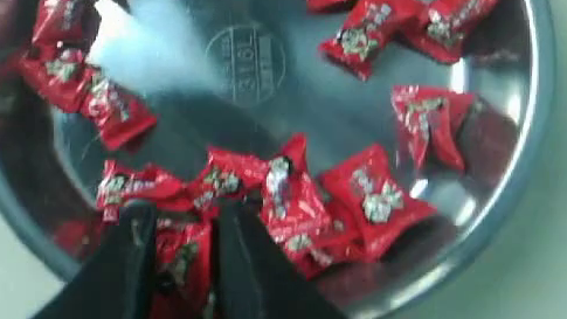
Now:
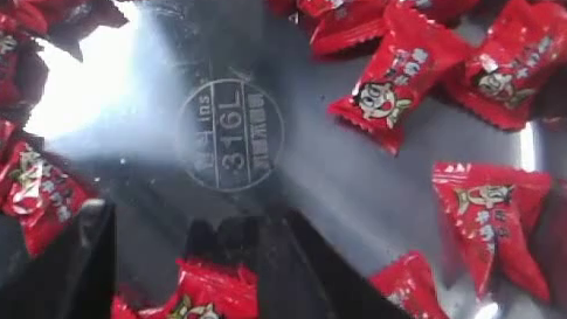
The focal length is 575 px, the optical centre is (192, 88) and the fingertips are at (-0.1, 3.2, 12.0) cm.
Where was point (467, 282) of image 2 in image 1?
[411, 163]
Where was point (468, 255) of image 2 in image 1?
[412, 144]
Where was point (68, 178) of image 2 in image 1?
[126, 91]
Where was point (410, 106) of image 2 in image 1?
[377, 45]
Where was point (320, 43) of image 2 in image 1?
[314, 1]
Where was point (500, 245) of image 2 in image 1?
[433, 137]
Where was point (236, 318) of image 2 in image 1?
[250, 181]
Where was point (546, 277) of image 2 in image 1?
[463, 156]
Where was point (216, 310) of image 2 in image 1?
[237, 175]
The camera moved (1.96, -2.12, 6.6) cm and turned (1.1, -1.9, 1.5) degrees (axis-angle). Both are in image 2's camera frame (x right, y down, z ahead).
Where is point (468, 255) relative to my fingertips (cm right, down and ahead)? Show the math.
Match in image 1: (412, 144)
Lens distortion: small
Without the rotation = (412, 144) rotated by (-1.1, 1.9, -1.5) degrees = (436, 150)
Parallax in y = 150 − 255 = -105 px
Pixels from centre = 150 − 88 = 62 px
Depth = (focal length × move down − pixels from centre × move ahead) / parallax = (575 × (-2.12) − 62 × 6.6) / (-105) = (-1219 − 409.2) / (-105) = -1628.2 / (-105) = 15.5 cm
Right of the camera ≈ 7.3 cm
Down from the camera ≈ 4.4 cm
Offset = (right, down, depth) − fingertips = (7.3, 4.4, 15.5) − (-0.1, 3.2, 12.0) = (7.4, 1.2, 3.5) cm
Between the fingers? no
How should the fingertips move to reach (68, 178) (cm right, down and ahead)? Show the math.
Match in image 1: (126, 91)
Lens distortion: small
Without the rotation = (126, 91) rotated by (-1.1, 1.9, -1.5) degrees = (145, 103)
Parallax in x = 145 − 68 = 77 px
Pixels from centre = 145 − 192 = -47 px
Depth = (focal length × move right − pixels from centre × move ahead) / parallax = (575 × 1.96 − (-47) × 6.6) / 77 = (1127 − (-310.2)) / 77 = 1437.2 / 77 = 18.7 cm
Right of the camera = (x − centre x) × depth / focal length = (68 − 192) × 18.7 / 575 = -4.0 cm
Down from the camera = (y − centre y) × depth / focal length = (178 − 88) × 18.7 / 575 = 2.9 cm
Offset = (right, down, depth) − fingertips = (-4.0, 2.9, 18.7) − (-0.1, 3.2, 12.0) = (-3.9, -0.3, 6.7) cm
Between the fingers? no
